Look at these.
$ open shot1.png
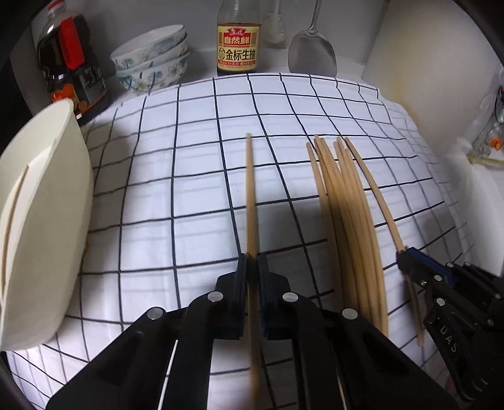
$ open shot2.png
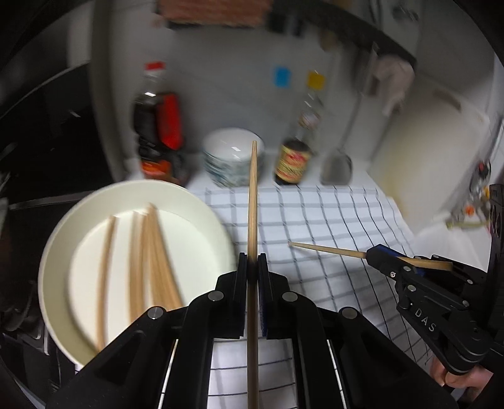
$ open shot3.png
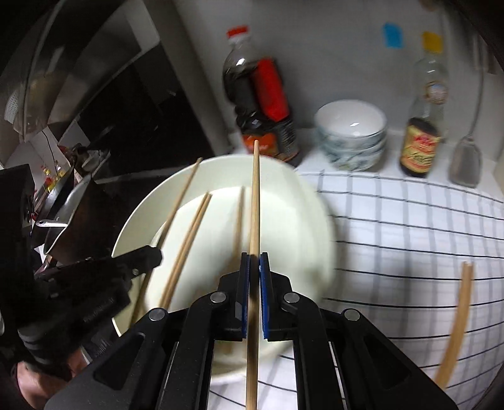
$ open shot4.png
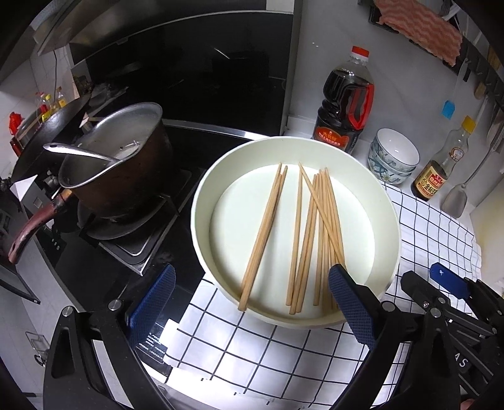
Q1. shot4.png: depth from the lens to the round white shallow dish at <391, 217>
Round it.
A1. 0.24 metres.

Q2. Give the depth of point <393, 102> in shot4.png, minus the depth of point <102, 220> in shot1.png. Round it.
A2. 0.16 metres.

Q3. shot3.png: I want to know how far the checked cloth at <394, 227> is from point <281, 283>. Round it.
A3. 0.22 metres.

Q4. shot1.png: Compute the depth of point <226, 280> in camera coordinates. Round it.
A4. 0.09 metres.

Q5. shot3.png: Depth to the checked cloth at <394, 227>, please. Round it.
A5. 0.22 metres.

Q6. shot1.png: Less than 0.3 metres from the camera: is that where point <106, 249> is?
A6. Yes.

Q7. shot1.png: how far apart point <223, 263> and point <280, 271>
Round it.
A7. 0.04 metres.

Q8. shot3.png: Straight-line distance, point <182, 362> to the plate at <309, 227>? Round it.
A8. 0.21 metres.

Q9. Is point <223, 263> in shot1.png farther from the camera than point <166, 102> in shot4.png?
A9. No.

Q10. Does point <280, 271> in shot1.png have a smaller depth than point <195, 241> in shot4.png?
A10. Yes.

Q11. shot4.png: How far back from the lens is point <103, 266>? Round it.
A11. 0.26 metres.

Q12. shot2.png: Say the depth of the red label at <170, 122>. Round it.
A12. 0.27 metres.

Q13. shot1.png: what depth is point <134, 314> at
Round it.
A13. 0.10 metres.

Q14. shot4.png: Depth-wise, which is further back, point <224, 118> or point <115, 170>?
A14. Point <224, 118>.

